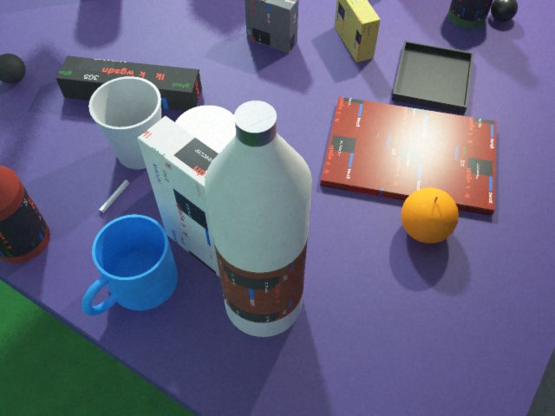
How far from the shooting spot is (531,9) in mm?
963

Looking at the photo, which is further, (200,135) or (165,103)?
(165,103)

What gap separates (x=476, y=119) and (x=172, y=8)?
50.5 cm

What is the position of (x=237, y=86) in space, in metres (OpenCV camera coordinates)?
(-0.058, -0.177, 0.871)

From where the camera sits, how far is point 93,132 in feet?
2.700

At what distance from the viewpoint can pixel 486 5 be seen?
906mm

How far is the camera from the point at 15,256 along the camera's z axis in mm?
698

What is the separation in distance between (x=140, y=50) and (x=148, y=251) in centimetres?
35.5

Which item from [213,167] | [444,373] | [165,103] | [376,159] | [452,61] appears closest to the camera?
[213,167]

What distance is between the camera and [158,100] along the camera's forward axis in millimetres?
727

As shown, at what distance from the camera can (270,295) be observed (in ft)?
1.885

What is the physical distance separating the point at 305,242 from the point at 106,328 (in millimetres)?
268

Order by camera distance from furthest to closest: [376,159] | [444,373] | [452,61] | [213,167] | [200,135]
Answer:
[452,61], [376,159], [200,135], [444,373], [213,167]

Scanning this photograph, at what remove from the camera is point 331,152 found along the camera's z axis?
2.590 ft

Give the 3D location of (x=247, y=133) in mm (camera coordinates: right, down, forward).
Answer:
(-21, -52, 420)

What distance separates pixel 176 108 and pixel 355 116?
25.0 centimetres

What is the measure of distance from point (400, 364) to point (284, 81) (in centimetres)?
44.0

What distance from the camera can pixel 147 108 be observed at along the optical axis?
77.8cm

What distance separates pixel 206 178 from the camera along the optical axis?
0.487 metres

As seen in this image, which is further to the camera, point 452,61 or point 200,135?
point 452,61

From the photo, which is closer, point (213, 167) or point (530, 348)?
point (213, 167)

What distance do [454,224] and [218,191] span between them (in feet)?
1.109

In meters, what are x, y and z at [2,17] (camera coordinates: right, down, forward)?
(-0.437, -0.302, 0.952)
